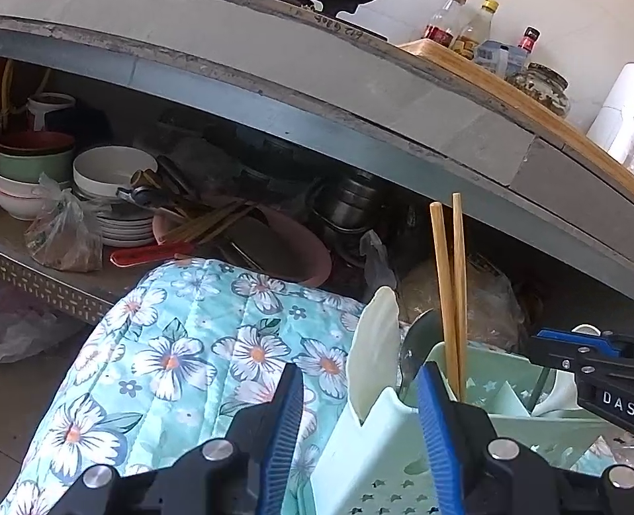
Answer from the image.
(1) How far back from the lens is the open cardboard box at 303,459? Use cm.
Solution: I can't see the open cardboard box here.
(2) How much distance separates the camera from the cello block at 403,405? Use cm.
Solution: No cello block in view, so I can't say.
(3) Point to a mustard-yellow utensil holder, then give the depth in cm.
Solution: This photo doesn't show any mustard-yellow utensil holder.
(4) From this vantage point, how far off is the spot at 73,385? Use cm.
Solution: 26.8 centimetres
(5) From the camera's point of view, is the floral quilt at 253,356 more than 64 centimetres away?
Solution: Nope
(6) depth of the spot at 278,193
Use cm.
Solution: 79.1 centimetres
(7) Find the pale green utensil holder and give the pixel.
Solution: 378,469
(8) At which pixel can you see a concrete kitchen counter, and how far away, in cm?
Solution: 201,51, 29.7 centimetres
